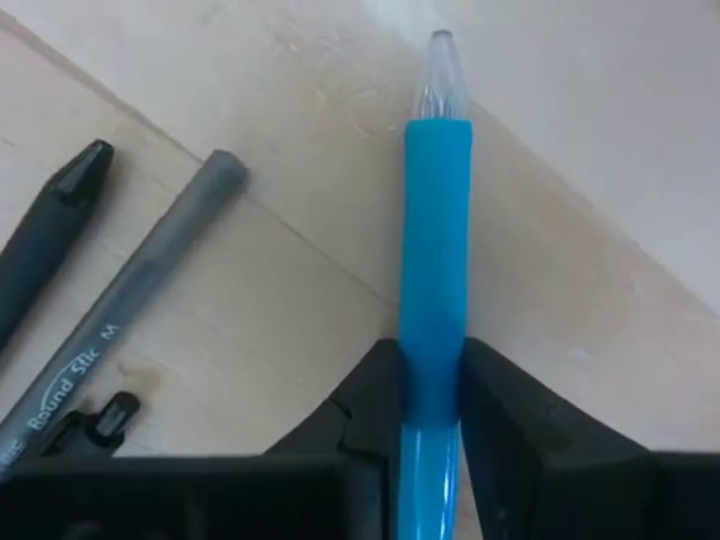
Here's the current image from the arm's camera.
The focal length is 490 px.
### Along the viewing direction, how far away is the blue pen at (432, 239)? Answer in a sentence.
The blue pen at (432, 239) sits 9.2 centimetres from the camera.

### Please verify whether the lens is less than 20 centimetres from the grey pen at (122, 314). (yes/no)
Yes.

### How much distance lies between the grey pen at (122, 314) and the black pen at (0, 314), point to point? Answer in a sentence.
The segment joining the grey pen at (122, 314) and the black pen at (0, 314) has a length of 2.2 centimetres.

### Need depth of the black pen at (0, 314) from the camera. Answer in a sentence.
Looking through the camera, the black pen at (0, 314) is about 9.6 centimetres away.

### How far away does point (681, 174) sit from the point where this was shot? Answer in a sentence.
From the viewpoint of this photo, point (681, 174) is 10.0 centimetres away.

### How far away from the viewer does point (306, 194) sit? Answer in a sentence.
The distance between the lens and point (306, 194) is 9.8 centimetres.

